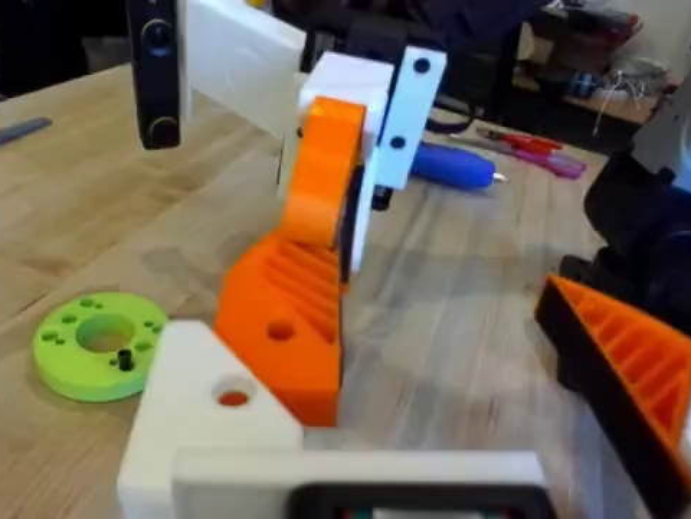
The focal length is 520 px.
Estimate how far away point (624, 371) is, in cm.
12.7
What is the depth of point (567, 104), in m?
1.72
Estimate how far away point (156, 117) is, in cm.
34.2
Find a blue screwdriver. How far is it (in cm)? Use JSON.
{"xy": [445, 165], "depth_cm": 64.3}
